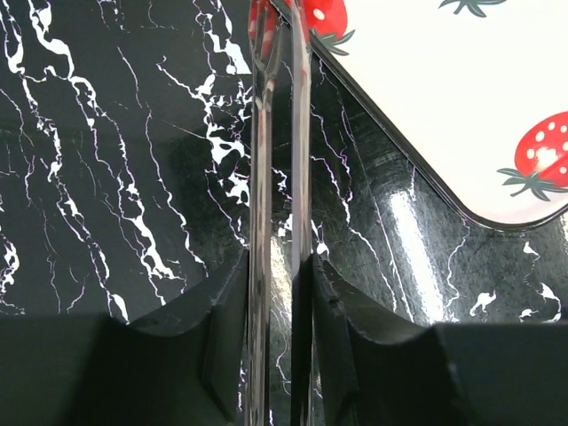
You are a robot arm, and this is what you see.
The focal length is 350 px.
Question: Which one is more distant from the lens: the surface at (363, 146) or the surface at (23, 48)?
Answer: Measured from the camera, the farther of the surface at (363, 146) and the surface at (23, 48) is the surface at (23, 48).

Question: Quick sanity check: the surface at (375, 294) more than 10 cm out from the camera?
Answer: Yes

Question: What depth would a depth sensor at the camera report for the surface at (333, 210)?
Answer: In camera coordinates, the surface at (333, 210) has a depth of 26.7 cm.

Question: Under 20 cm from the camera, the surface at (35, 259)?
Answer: No

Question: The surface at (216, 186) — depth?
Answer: The depth of the surface at (216, 186) is 28.4 cm.

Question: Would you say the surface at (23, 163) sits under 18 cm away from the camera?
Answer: No

